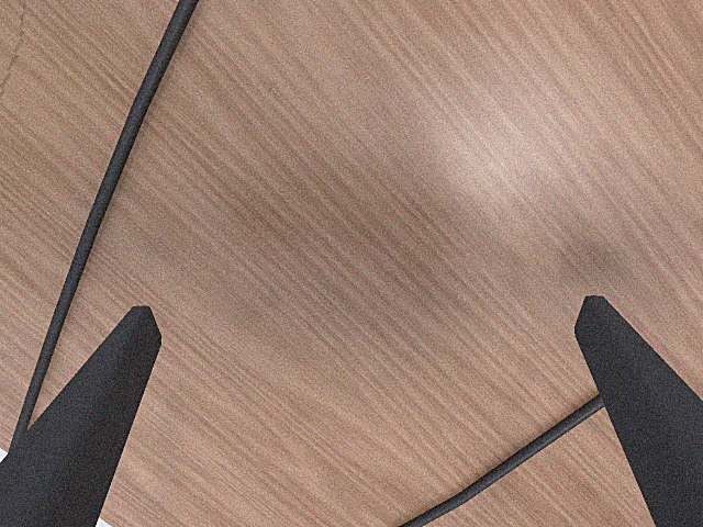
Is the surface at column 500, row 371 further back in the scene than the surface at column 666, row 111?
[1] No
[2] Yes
2
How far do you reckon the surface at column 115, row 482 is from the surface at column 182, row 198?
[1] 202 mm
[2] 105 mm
2
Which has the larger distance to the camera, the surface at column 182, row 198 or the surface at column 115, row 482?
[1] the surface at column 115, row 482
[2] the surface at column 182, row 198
1
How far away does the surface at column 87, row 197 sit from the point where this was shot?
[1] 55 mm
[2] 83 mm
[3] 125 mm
3
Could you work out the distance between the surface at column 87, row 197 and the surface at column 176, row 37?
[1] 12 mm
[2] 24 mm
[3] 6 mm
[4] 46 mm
4
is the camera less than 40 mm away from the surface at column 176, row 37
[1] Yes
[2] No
2
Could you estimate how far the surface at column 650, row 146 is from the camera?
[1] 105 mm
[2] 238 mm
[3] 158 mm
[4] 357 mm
1
